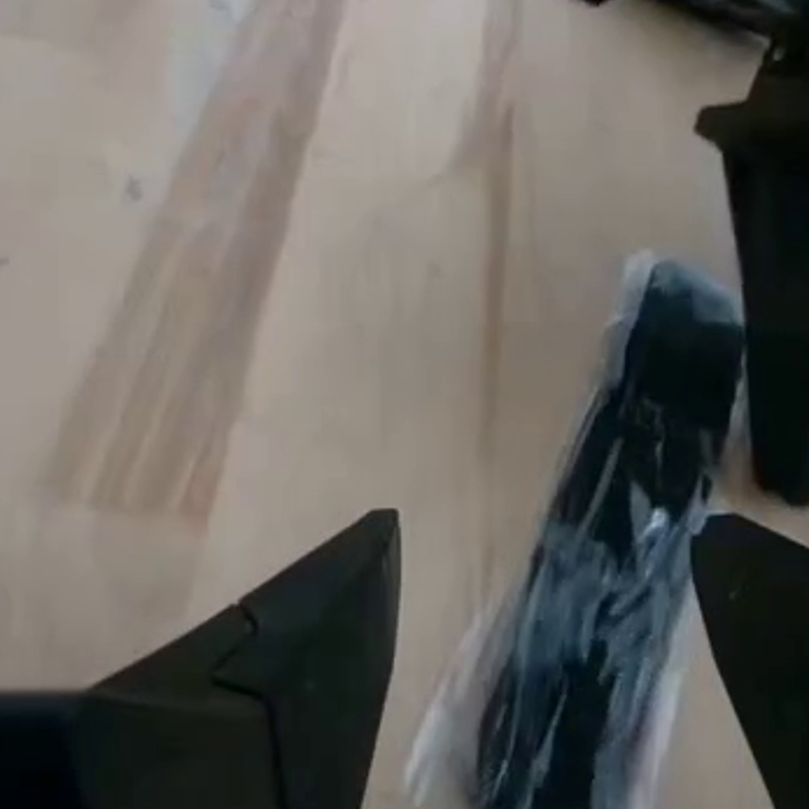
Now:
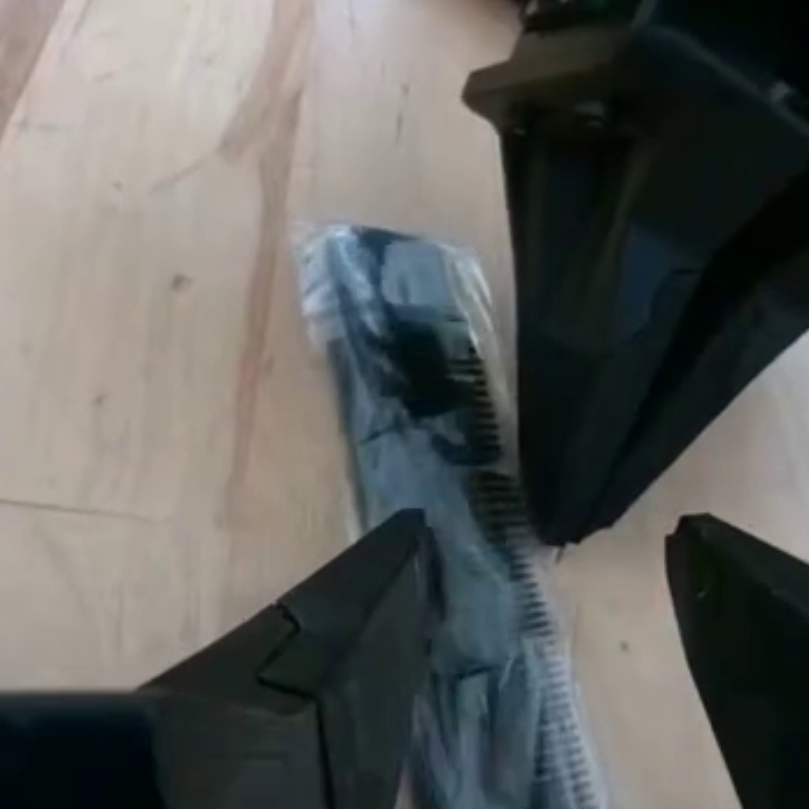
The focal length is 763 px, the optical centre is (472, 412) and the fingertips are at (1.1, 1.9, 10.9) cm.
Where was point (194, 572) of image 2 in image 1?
[465, 499]
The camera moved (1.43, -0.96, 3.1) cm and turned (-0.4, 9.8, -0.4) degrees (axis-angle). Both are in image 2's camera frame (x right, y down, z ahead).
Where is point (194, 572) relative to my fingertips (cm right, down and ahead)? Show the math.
In image 1: (465, 499)
Lens distortion: small
Corrected for the turn = (465, 499) rotated by (0.4, -9.8, 0.4) degrees = (332, 494)
Shift in x = 332 - 194 = 138 px
Pixels from centre = 332 - 472 = -140 px
Depth = (focal length * move right - pixels from centre * move ahead) / shift = (763 * 1.43 - (-140) * 3.1) / 138 = (1091.09 - (-434)) / 138 = 1525.09 / 138 = 11.1 cm
Right of the camera = (x - centre x) * depth / focal length = (194 - 472) * 11.1 / 763 = -4.0 cm
Down from the camera = (y - centre y) * depth / focal length = (572 - 412) * 11.1 / 763 = 2.3 cm
From the fingertips = (right, down, depth) - fingertips = (-4.0, 2.3, 11.1) - (1.1, 1.9, 10.9) = (-5.1, 0.4, 0.2) cm
Is that point where the fingertips would close? no
